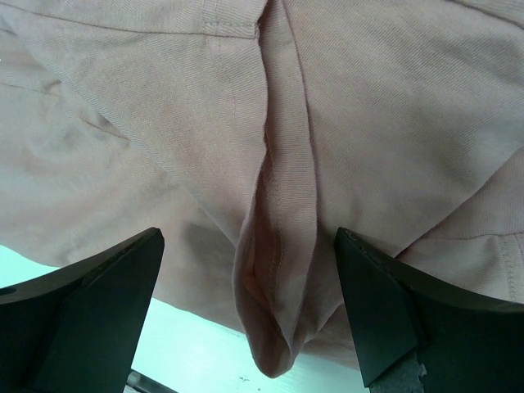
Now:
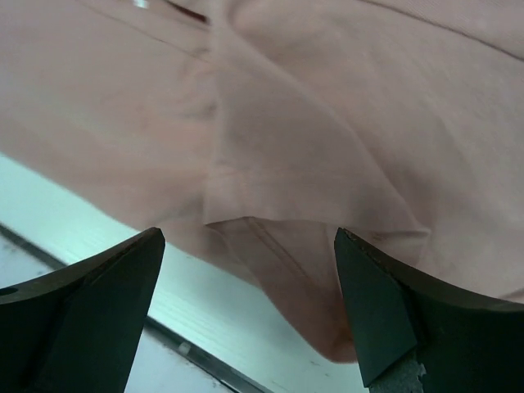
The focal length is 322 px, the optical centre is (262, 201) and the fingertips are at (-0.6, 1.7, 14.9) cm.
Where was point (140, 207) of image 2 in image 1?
[45, 244]
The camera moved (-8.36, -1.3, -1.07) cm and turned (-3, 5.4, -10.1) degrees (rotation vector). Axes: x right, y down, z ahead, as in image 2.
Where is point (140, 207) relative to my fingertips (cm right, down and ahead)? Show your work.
In image 1: (45, 244)
Lens distortion: small
With the camera's turn undone = (45, 244) rotated by (3, -5.4, 10.1) degrees = (-5, 185)
Parallax in x = -5 - 140 = -145 px
Pixels from centre = -5 - 262 = -267 px
Depth = (focal length × move right - pixels from centre × move ahead) / parallax = (322 × (-8.36) - (-267) × (-1.07)) / (-145) = (-2691.92 - 285.69) / (-145) = -2977.61 / (-145) = 20.5 cm
Right of the camera = (x - centre x) × depth / focal length = (140 - 262) × 20.5 / 322 = -7.8 cm
Down from the camera = (y - centre y) × depth / focal length = (207 - 201) × 20.5 / 322 = 0.4 cm
Offset = (right, down, depth) - fingertips = (-7.8, 0.4, 20.5) - (-0.6, 1.7, 14.9) = (-7.2, -1.3, 5.6) cm
Is that point where the fingertips would close? no
